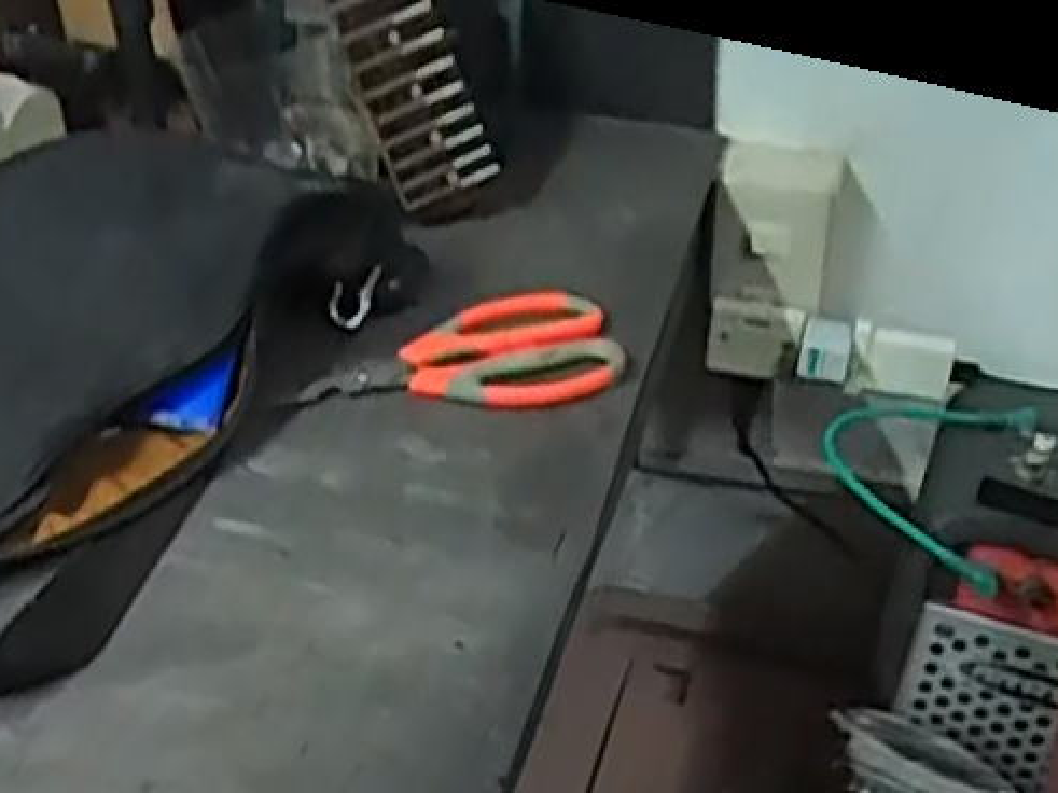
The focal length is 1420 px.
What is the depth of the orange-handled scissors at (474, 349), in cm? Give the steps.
Opposite edges: (313, 382), (618, 380)
True size across the line of sight: about 14.7 cm
Size in the image = sqrt((618 - 313)^2 + (382 - 380)^2) = 305 px
Depth = focal length * true size / size in the image = 1420 * 14.7 / 305 = 68.4 cm
